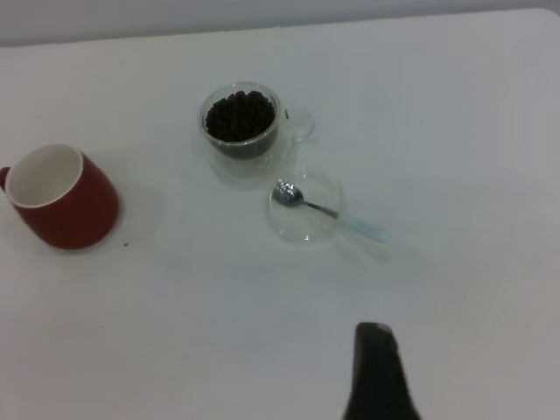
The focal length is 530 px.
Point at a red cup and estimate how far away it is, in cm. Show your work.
Pixel: (61, 194)
Edge pixels: (32, 151), (95, 242)
Size in the image = √((95 − 32)² + (242 − 151)²) = 111 px
Real size ≈ 11.2 cm
Depth = focal length × real size ÷ size in the image = 530 × 11.2 ÷ 111 = 53.5 cm
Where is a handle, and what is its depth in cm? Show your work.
Pixel: (360, 227)
Edge pixels: (339, 218), (387, 238)
Size in the image = √((387 − 339)² + (238 − 218)²) = 52 px
Real size ≈ 5.3 cm
Depth = focal length × real size ÷ size in the image = 530 × 5.3 ÷ 52 = 54.0 cm
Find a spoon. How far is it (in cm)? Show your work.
Pixel: (286, 194)
Edge pixels: (274, 187), (383, 242)
Size in the image = √((383 − 274)² + (242 − 187)²) = 122 px
Real size ≈ 13.1 cm
Depth = focal length × real size ÷ size in the image = 530 × 13.1 ÷ 122 = 56.9 cm
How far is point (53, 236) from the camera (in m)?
0.548
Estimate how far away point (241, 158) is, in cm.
57.1
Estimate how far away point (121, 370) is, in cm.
49.8
